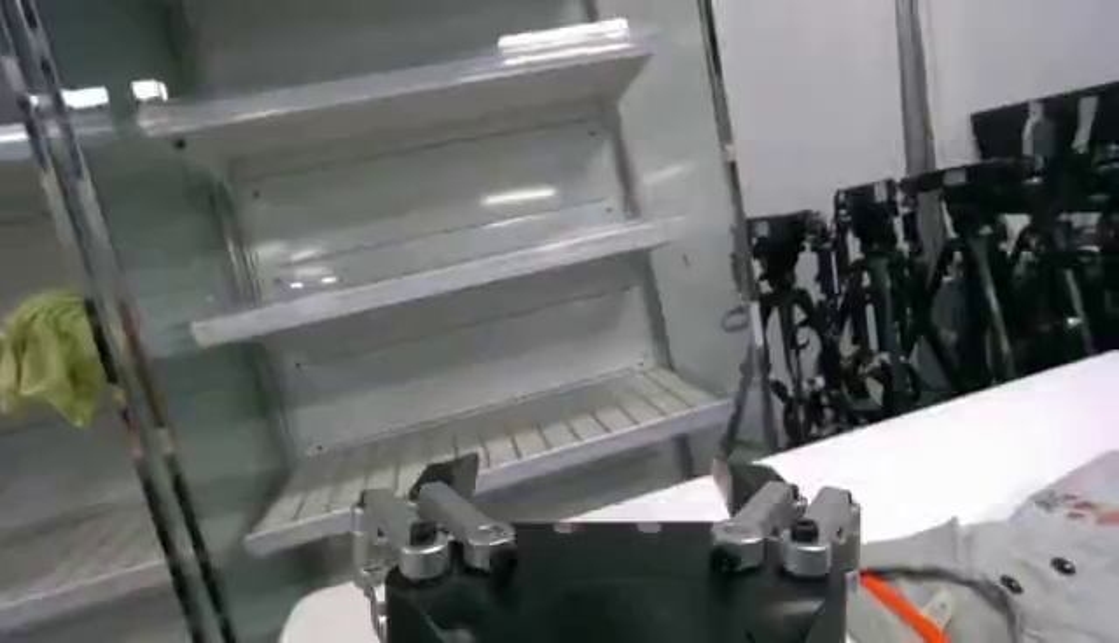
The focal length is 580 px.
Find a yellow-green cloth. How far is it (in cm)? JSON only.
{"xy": [49, 353], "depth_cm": 84.2}
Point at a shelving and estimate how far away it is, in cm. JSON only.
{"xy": [403, 280], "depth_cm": 97.6}
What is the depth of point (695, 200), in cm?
107.8
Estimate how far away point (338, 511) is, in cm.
100.1
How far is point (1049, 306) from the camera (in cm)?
136.9
